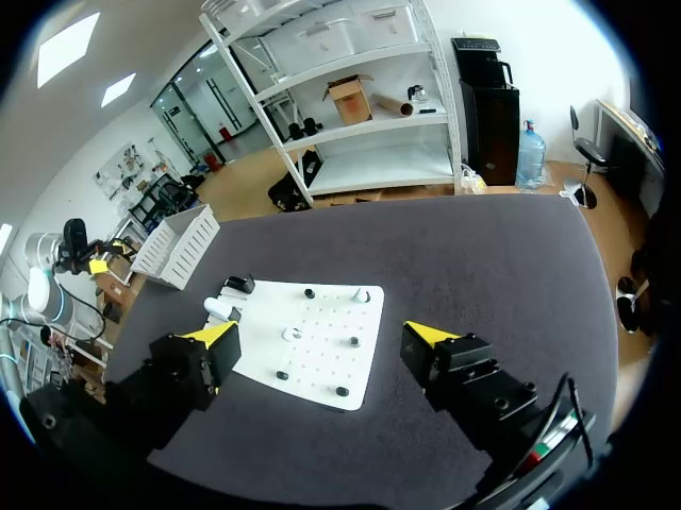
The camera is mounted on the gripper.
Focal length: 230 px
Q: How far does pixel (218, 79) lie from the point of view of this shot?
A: 271.8 centimetres.
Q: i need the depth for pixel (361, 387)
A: 21.1 centimetres.
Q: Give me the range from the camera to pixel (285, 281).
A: 36.4 centimetres.
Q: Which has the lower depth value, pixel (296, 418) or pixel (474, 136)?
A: Pixel (296, 418).
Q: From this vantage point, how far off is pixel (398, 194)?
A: 152.3 centimetres.
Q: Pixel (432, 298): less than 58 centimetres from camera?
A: Yes.
